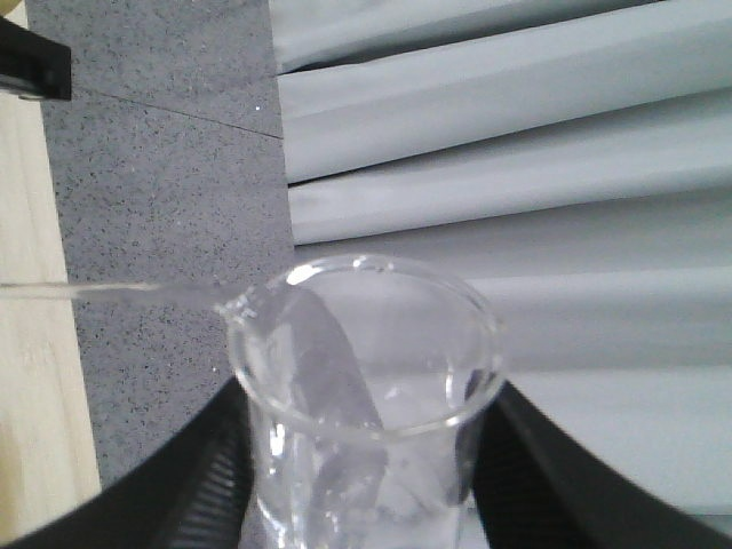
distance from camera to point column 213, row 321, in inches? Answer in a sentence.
Point column 213, row 321 has a depth from the camera of 18.8 in.
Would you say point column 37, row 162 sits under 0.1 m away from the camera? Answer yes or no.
no
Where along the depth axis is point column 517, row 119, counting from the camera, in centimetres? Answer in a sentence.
The depth of point column 517, row 119 is 53.7 cm.
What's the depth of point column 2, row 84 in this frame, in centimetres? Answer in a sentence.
Point column 2, row 84 appears at a camera distance of 17.9 cm.
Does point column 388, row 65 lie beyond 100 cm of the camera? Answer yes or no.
no
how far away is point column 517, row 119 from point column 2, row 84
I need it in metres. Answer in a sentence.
The straight-line distance between point column 2, row 84 and point column 517, row 119 is 0.448 m.
